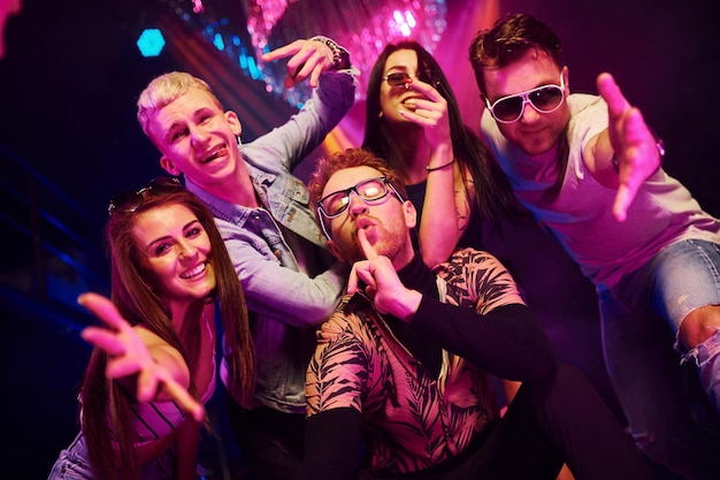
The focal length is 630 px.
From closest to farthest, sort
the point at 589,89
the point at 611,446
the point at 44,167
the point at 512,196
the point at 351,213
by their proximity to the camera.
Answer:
the point at 611,446, the point at 351,213, the point at 512,196, the point at 589,89, the point at 44,167

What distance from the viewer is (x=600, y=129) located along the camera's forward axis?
2.35 metres

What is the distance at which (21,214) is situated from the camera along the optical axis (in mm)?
5758

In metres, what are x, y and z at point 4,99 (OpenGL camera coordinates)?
(-2.49, 0.98, -4.42)

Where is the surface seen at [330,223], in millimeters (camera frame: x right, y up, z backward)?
(-115, 63, -2475)

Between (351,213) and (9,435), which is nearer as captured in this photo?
(351,213)

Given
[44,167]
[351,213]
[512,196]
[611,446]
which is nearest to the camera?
[611,446]

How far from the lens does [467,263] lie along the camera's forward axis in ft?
8.14

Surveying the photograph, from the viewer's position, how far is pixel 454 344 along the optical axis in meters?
1.95

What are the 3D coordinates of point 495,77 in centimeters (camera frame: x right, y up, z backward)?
(54, 65, -254)

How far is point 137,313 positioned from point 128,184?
263 cm

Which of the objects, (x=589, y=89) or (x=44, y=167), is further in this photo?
(x=44, y=167)

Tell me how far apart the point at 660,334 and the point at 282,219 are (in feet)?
5.90

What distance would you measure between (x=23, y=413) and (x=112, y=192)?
1709 millimetres

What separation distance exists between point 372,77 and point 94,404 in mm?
1896

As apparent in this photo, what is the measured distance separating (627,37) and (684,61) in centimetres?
35

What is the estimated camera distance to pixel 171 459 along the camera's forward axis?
7.72 ft

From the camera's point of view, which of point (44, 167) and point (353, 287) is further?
point (44, 167)

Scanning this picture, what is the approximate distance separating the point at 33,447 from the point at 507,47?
390 centimetres

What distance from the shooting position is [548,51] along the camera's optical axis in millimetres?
2504

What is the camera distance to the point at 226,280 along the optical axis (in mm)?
2264

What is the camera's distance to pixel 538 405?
1989 millimetres

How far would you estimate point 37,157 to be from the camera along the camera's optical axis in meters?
4.82
